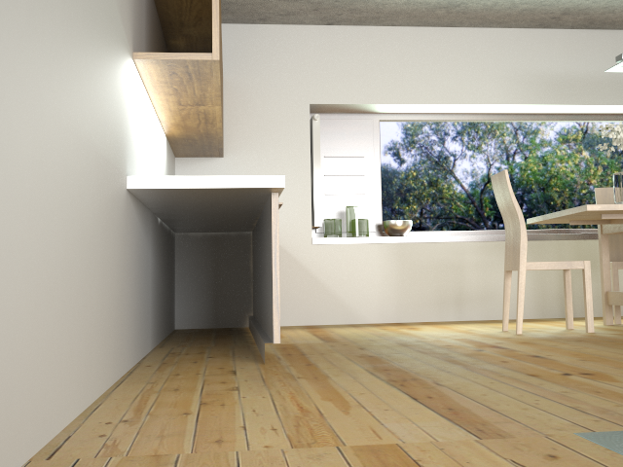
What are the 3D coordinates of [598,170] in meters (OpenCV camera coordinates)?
(2.57, -0.56, 7.65)

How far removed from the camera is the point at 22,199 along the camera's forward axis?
1.78 metres

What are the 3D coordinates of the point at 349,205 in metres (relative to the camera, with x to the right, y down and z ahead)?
(0.33, -0.24, 7.35)

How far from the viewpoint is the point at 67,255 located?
2.27 meters

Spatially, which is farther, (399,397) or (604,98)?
(604,98)

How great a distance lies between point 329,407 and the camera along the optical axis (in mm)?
2481

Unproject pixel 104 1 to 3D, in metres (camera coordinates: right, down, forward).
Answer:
(-0.71, -0.79, 2.92)

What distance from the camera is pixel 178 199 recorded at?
4.09 m

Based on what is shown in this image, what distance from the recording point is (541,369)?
131 inches

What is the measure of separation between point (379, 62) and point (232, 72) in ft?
3.99

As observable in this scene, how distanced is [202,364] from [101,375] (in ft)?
3.29

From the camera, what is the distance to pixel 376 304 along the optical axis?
22.8 feet

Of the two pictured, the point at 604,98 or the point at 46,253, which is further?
the point at 604,98

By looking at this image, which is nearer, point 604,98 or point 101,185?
point 101,185

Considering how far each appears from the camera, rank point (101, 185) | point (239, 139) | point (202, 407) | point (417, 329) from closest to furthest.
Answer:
point (202, 407), point (101, 185), point (417, 329), point (239, 139)

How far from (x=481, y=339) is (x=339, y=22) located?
3170 mm

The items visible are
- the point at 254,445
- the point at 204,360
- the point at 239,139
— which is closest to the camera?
the point at 254,445

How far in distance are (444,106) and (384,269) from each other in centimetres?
147

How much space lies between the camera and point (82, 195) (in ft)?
8.18

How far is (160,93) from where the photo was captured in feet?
14.8

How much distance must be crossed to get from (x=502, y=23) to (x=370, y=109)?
1.32 m

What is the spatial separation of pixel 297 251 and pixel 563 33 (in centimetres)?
295

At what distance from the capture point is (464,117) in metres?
7.53
